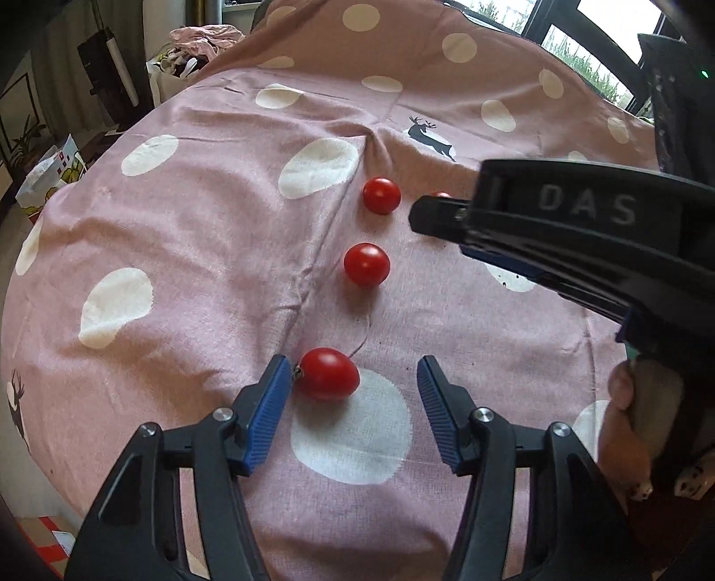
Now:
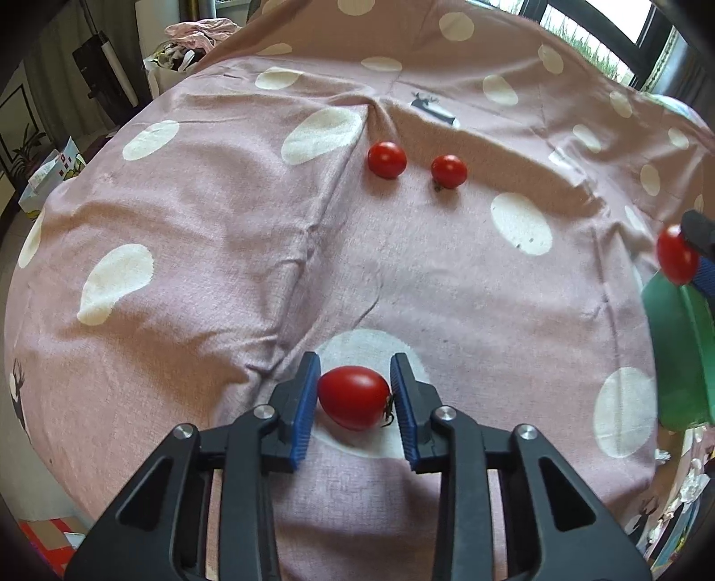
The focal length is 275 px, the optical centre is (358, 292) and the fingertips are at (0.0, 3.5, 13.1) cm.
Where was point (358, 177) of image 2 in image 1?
[353, 213]
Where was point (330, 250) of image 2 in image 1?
[324, 290]
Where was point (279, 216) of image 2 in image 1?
[275, 258]
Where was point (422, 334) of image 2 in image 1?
[406, 372]
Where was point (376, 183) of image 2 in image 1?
[370, 218]
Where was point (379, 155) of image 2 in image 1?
[374, 191]
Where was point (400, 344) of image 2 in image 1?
[385, 381]
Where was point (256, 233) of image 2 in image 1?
[254, 273]
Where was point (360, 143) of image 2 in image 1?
[356, 178]
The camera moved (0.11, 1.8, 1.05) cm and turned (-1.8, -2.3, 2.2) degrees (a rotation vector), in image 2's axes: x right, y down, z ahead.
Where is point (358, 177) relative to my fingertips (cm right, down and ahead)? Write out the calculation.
Match in image 1: (353, 213)
Lens distortion: too large to triangulate
Depth ≈ 17.9 cm
Right of the camera ≈ 0.0 cm
Down from the camera ≈ -8.0 cm
From the fingertips = (right, down, depth) − fingertips = (0.0, -8.0, 17.9) − (0.0, 3.5, 13.1) = (0.0, -11.5, 4.8) cm
Between the fingers? no
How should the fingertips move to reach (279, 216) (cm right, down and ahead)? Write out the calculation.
Match in image 1: (275, 258)
Lens distortion: too large to triangulate
Depth ≈ 14.1 cm
Right of the camera ≈ -4.3 cm
Down from the camera ≈ -4.2 cm
From the fingertips = (right, down, depth) − fingertips = (-4.3, -4.2, 14.1) − (0.0, 3.5, 13.1) = (-4.3, -7.7, 1.0) cm
Between the fingers? no
